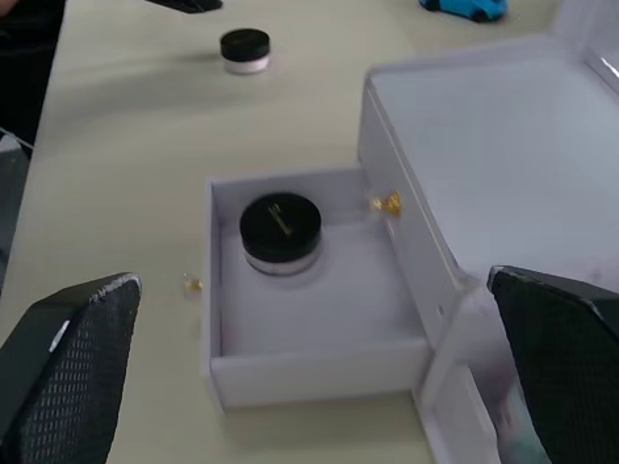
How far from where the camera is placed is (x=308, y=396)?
0.285 m

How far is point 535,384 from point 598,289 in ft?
0.064

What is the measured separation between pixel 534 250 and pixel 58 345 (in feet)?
0.642

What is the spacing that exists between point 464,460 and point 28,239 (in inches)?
12.77

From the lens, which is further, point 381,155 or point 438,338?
point 381,155

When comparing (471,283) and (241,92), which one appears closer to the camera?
(471,283)

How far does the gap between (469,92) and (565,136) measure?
0.056 metres

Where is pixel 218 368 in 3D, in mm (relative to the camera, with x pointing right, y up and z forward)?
(-45, -68, 251)

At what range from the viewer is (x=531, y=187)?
0.244m

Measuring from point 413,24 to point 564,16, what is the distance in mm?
360

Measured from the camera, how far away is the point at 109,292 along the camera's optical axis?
82 millimetres

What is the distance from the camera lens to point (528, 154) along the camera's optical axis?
0.262 m

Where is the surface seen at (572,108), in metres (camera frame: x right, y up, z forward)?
(0.142, 0.067, 0.291)

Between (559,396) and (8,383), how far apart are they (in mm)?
79

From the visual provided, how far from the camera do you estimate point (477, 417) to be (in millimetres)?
224

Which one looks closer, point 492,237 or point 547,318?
point 547,318

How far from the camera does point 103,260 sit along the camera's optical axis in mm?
353

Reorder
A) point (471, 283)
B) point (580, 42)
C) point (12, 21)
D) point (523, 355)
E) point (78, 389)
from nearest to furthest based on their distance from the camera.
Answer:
1. point (78, 389)
2. point (523, 355)
3. point (471, 283)
4. point (580, 42)
5. point (12, 21)

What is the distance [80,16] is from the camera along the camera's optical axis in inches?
24.32

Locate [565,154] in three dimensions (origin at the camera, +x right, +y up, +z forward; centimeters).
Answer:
(12.5, 3.8, 26.2)

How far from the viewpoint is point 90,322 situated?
0.073m

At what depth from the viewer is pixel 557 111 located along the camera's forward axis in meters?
0.289

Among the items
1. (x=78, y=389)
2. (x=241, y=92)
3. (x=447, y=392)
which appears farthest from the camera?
(x=241, y=92)
